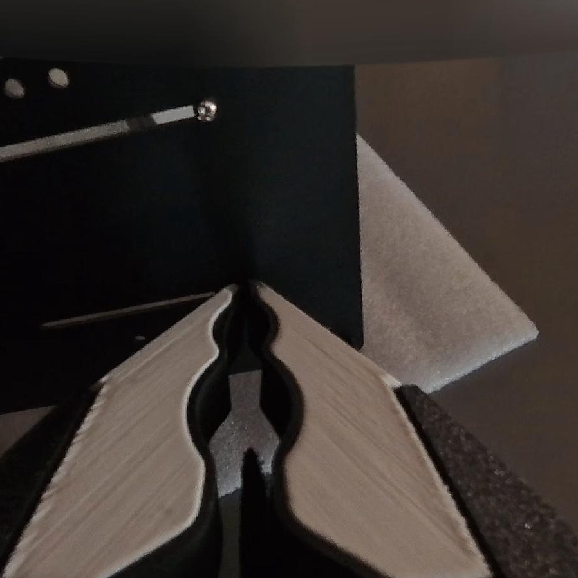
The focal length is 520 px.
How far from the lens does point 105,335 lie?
160 mm

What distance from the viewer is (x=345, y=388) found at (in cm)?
9.5

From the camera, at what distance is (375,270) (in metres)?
0.200

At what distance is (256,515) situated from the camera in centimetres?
15.4

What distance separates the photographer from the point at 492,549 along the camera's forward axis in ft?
0.218

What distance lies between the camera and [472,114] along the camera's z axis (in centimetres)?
24.1

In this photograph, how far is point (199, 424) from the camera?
97 mm

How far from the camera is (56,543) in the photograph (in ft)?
0.205

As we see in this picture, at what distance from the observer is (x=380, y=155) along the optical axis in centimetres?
23.7
